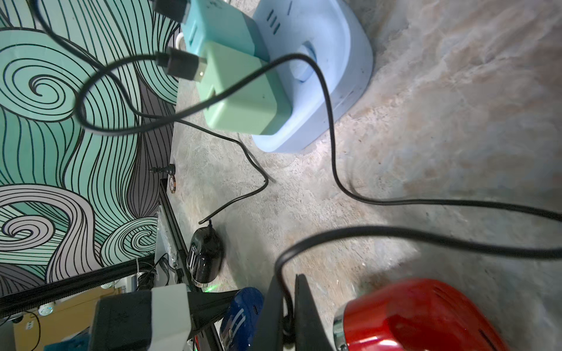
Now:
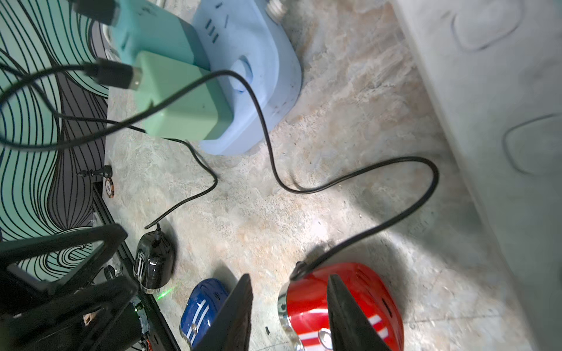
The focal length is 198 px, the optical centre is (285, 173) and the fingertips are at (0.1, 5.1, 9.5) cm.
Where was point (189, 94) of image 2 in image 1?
[250, 84]
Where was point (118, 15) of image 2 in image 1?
[189, 11]
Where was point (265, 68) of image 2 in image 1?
[332, 51]
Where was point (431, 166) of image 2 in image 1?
out of view
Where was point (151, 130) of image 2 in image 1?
[212, 121]
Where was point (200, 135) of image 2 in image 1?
[257, 129]
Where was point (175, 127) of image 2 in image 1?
[235, 119]
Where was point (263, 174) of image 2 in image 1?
[319, 175]
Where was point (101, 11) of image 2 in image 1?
[174, 8]
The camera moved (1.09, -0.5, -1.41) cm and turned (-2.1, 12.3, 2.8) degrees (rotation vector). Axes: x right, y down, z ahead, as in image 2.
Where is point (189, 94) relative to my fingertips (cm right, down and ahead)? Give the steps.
Same point in image 1: (250, 84)
Lens distortion: small
Without the rotation = (250, 84) rotated by (2.1, -12.3, -2.8) degrees = (198, 72)
Disparity in y = 72 - 94 = -22 px
Pixels from centre = 72 - 173 = -101 px
Depth = (focal length × move down - pixels from centre × move ahead) / disparity = (198 × (-0.5) - (-101) × (-1.41)) / (-22) = (-99 - 142.41) / (-22) = -241.41 / (-22) = 11.0 cm
Right of the camera ≈ -5.3 cm
Down from the camera ≈ -4.1 cm
From the fingertips = (right, down, depth) - fingertips = (-5.3, -4.1, 11.0) - (0.1, 5.1, 9.5) = (-5.4, -9.2, 1.5) cm
Would closing now pinch that exact spot? no
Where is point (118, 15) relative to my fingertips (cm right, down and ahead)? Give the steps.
Same point in image 1: (189, 11)
Lens distortion: small
Without the rotation = (189, 11) rotated by (2.1, -12.3, -2.8) degrees = (114, -21)
Disparity in y = -21 - 15 = -36 px
Pixels from centre = -21 - 173 = -194 px
Depth = (focal length × move down - pixels from centre × move ahead) / disparity = (198 × (-0.5) - (-194) × (-1.41)) / (-36) = (-99 - 273.54) / (-36) = -372.54 / (-36) = 10.3 cm
Right of the camera ≈ -8.7 cm
Down from the camera ≈ -7.7 cm
From the fingertips = (right, down, depth) - fingertips = (-8.7, -7.7, 10.3) - (0.1, 5.1, 9.5) = (-8.8, -12.8, 0.8) cm
Would closing now pinch that exact spot? no
